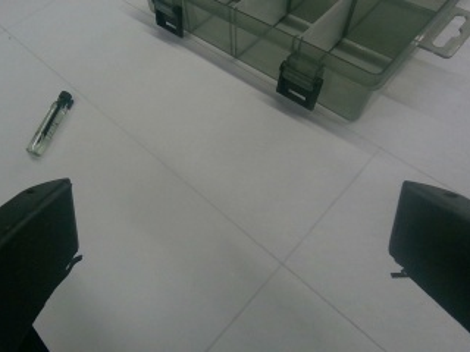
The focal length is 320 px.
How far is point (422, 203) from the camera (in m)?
0.080
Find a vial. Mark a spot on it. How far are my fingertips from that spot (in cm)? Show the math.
Where the fingertips would meet: at (227, 194), depth ≈ 11.2 cm
Vial: at (50, 123), depth ≈ 21.6 cm
Ahead = object depth - fingertip depth = 21.6 - 11.2 = 10.4 cm
Right of the fingertips ≈ -11.1 cm
Down from the fingertips ≈ -4.2 cm
Straight-line distance = √(ahead² + right² + down²) = √(10.4² + (-11.1)² + (-4.2)²) = 15.8 cm
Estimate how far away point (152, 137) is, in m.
0.210
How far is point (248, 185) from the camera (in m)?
0.186
